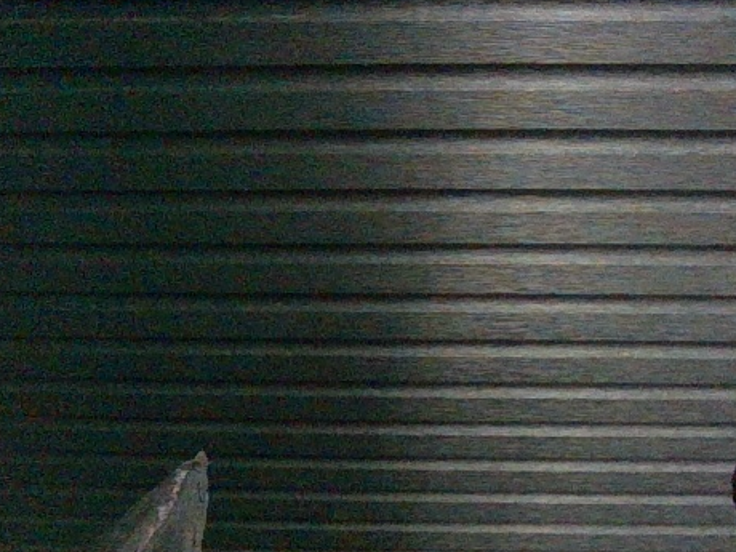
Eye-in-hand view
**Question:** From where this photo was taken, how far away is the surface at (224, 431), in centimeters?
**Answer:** 31.4 centimeters

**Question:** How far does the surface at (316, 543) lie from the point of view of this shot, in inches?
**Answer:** 13.7 inches

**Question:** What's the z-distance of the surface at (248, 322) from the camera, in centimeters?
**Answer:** 28.6 centimeters

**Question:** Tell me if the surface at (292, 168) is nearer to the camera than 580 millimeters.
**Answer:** yes

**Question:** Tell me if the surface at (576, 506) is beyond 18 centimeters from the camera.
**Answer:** yes

